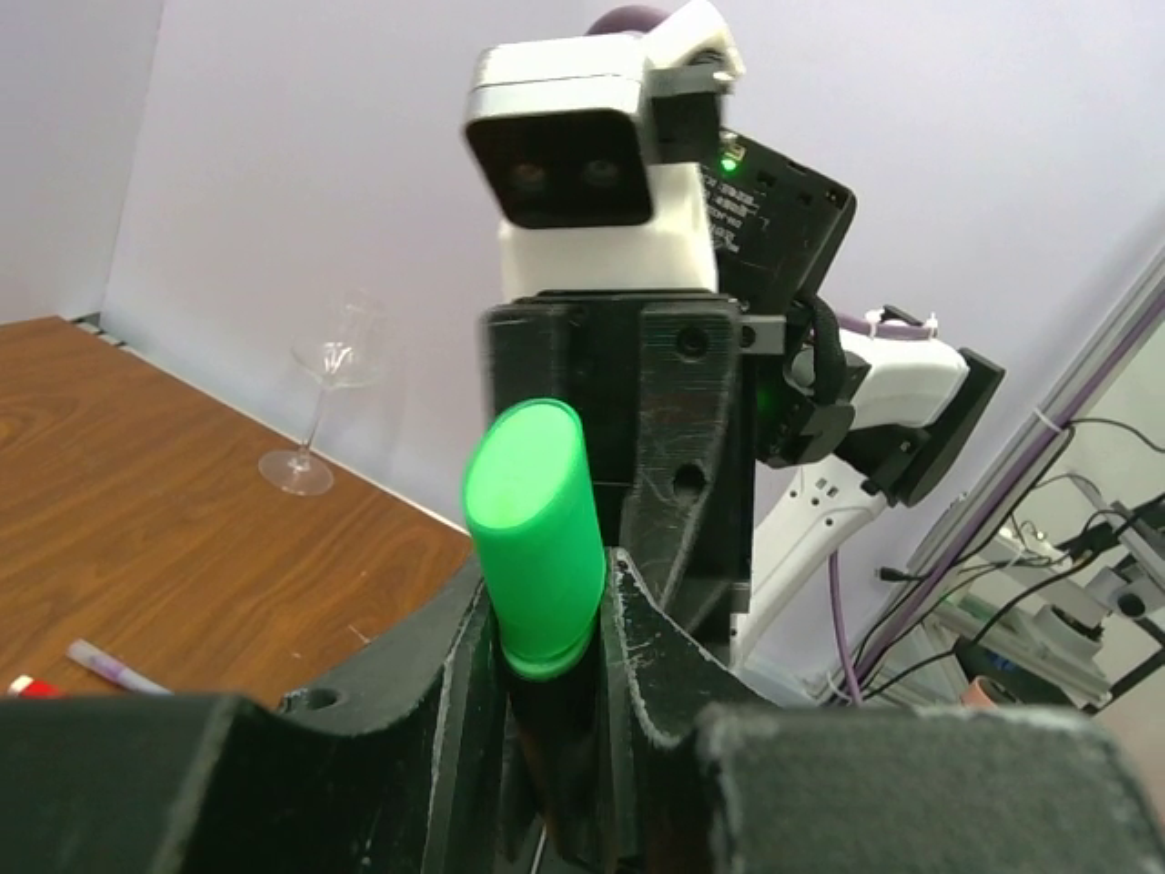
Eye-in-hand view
What depth would a depth sensor at the camera report for the marker at <82, 650> in m? Answer: 0.486
Figure out the length of the green cap at <528, 499>. I need it in m. Answer: 0.042
Depth estimate for the green cap at <528, 499>, please. I need it in m. Answer: 0.096
If I drew a straight line from the green cap at <528, 499> to the marker at <82, 650>, how long would it be in m? Answer: 0.538
